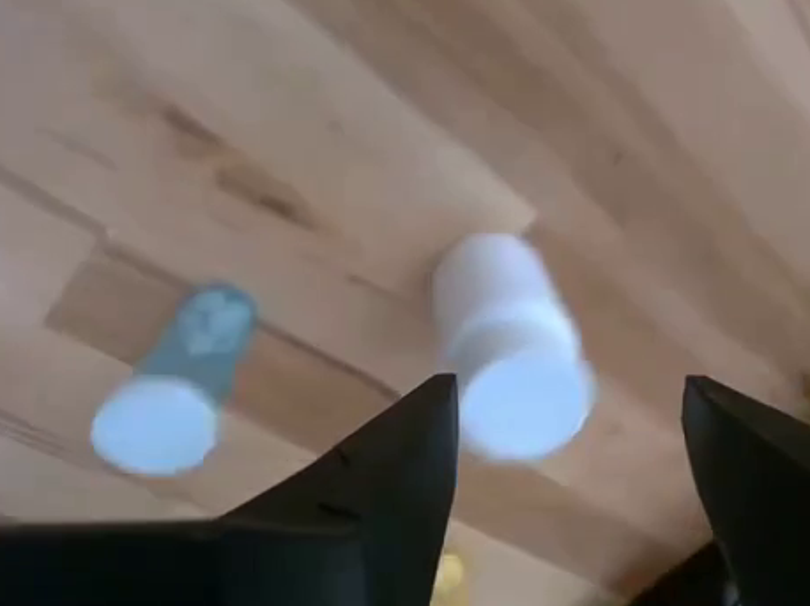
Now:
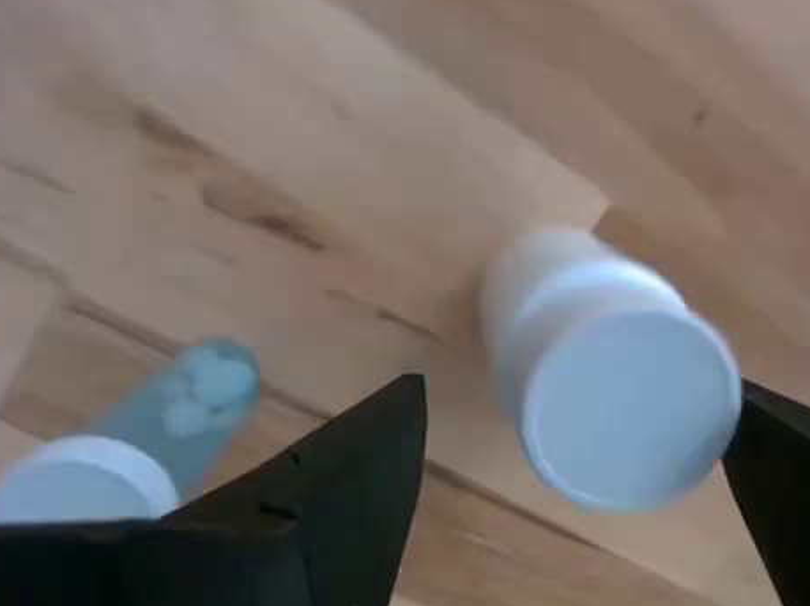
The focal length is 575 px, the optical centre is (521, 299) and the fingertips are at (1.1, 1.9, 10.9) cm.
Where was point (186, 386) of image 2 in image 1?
[202, 320]
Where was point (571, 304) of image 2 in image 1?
[504, 336]
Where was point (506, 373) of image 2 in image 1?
[448, 358]
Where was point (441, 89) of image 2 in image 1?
[415, 118]
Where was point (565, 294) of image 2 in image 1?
[501, 324]
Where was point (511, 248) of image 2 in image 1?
[463, 244]
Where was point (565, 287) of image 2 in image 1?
[501, 319]
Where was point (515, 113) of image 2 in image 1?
[473, 144]
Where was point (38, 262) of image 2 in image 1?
[82, 216]
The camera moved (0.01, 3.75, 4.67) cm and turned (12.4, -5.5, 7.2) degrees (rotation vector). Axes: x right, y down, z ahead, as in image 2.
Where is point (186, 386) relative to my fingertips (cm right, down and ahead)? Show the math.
In image 1: (202, 320)
Lens distortion: small
Without the rotation = (202, 320) rotated by (-12.4, 5.5, -7.2) degrees = (273, 480)
Disparity in y = 480 − 386 = 94 px
Pixels from centre = 480 − 299 = 181 px
Depth = (focal length × move down − pixels from centre × move ahead) / disparity = (575 × 3.75 − 181 × 4.67) / 94 = (2156.25 − 845.27) / 94 = 1310.98 / 94 = 13.9 cm
Right of the camera = (x − centre x) × depth / focal length = (186 − 521) × 13.9 / 575 = -8.1 cm
Down from the camera = (y − centre y) × depth / focal length = (386 − 299) × 13.9 / 575 = 2.1 cm
From the fingertips = (right, down, depth) − fingertips = (-8.1, 2.1, 13.9) − (1.1, 1.9, 10.9) = (-9.2, 0.2, 3.0) cm
If I closed now, would that point be between the fingertips? no
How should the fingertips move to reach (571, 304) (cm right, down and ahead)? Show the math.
In image 1: (504, 336)
Lens distortion: small
Without the rotation = (504, 336) rotated by (-12.4, 5.5, -7.2) degrees = (573, 463)
Disparity in y = 463 − 304 = 159 px
Pixels from centre = 463 − 299 = 164 px
Depth = (focal length × move down − pixels from centre × move ahead) / disparity = (575 × 3.75 − 164 × 4.67) / 159 = (2156.25 − 765.88) / 159 = 1390.37 / 159 = 8.7 cm
Right of the camera = (x − centre x) × depth / focal length = (571 − 521) × 8.7 / 575 = 0.8 cm
Down from the camera = (y − centre y) × depth / focal length = (304 − 299) × 8.7 / 575 = 0.1 cm
From the fingertips = (right, down, depth) − fingertips = (0.8, 0.1, 8.7) − (1.1, 1.9, 10.9) = (-0.3, -1.8, -2.2) cm
If I closed now, would that point be between the fingertips? no
